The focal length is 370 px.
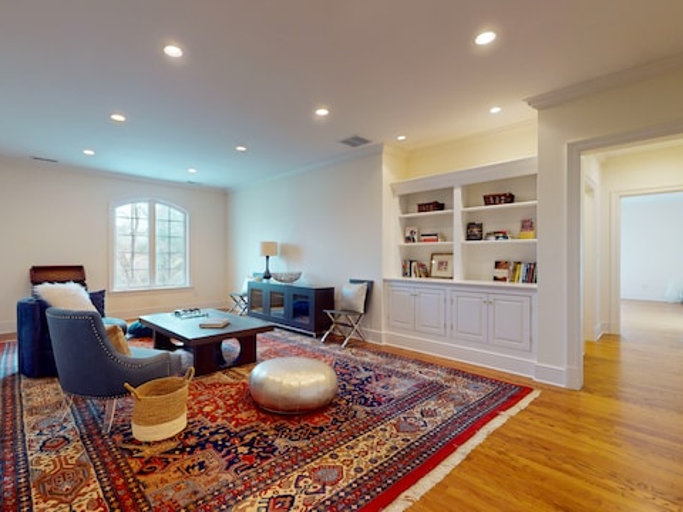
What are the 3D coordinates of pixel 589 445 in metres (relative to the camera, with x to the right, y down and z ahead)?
(1.59, 1.23, 2.55)

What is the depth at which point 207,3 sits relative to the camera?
2.15 metres

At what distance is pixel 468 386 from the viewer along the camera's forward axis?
11.7 ft

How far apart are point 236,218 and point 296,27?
5687 mm

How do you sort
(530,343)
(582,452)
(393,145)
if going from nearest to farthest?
(582,452), (530,343), (393,145)

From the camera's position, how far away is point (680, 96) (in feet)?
10.2

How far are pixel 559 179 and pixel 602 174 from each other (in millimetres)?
3109

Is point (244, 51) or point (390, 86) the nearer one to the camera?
point (244, 51)

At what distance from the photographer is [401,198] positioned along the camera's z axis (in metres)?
5.43

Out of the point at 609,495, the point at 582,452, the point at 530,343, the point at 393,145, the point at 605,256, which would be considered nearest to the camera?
the point at 609,495

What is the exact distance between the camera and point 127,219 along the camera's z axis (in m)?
6.65

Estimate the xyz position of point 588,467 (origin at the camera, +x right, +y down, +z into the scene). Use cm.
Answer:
(143, 123, 229)

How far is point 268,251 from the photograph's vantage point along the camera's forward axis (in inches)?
254

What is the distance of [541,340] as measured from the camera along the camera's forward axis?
377 cm

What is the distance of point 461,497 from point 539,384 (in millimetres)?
2130

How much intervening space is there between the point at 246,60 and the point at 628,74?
3.10m

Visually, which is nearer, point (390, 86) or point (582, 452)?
point (582, 452)

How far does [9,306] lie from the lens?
531 centimetres

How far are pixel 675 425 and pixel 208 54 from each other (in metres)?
4.36

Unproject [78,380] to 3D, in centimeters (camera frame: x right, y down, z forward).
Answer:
(-177, 83, 234)

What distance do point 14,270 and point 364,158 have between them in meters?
5.66

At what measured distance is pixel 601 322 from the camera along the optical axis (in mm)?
6014

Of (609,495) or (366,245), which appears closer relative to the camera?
(609,495)
